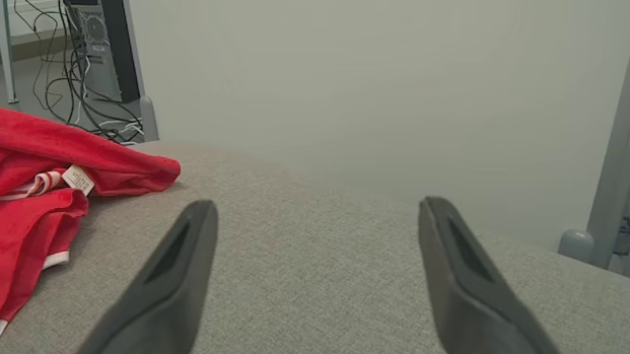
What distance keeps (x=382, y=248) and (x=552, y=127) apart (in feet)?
1.136

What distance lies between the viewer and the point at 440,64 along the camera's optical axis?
2.209ft

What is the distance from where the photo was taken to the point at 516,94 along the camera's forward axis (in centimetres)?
62.3

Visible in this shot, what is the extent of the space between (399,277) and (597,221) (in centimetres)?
40.3

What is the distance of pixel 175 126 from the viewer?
3.845ft

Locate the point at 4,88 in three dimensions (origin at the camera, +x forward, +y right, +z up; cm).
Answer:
(222.3, -140.2, 39.8)

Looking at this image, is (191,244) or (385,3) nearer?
(191,244)

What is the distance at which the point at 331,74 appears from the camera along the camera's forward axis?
806 mm

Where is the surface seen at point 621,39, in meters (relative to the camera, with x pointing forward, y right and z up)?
(0.530, 0.326, 0.147)

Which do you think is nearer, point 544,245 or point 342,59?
point 544,245

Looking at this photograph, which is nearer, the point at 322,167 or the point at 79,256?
the point at 79,256

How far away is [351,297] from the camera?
12.80 inches

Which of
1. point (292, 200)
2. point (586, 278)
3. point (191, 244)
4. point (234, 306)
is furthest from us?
point (292, 200)

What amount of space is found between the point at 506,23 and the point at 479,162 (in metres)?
0.189

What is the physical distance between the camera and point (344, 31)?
0.755 m

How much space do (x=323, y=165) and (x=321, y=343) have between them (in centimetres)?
61.6

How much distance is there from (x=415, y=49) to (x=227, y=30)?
393mm

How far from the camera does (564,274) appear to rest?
0.360 meters

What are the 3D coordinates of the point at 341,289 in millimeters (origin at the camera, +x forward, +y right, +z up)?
(331, 17, -74)

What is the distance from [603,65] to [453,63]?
0.176 metres

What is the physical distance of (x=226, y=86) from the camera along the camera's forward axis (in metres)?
0.987

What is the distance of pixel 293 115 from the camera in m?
0.897

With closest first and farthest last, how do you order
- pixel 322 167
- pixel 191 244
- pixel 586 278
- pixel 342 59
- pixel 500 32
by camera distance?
pixel 191 244 → pixel 586 278 → pixel 500 32 → pixel 342 59 → pixel 322 167
